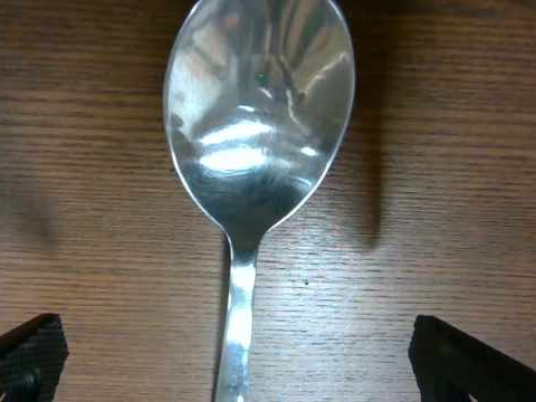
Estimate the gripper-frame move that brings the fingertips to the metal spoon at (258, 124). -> Right: 0.6 centimetres, up: 5.2 centimetres and forward: 1.3 centimetres
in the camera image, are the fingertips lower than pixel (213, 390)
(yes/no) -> No
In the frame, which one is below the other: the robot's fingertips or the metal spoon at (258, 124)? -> The robot's fingertips
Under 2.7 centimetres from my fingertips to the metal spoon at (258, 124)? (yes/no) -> No
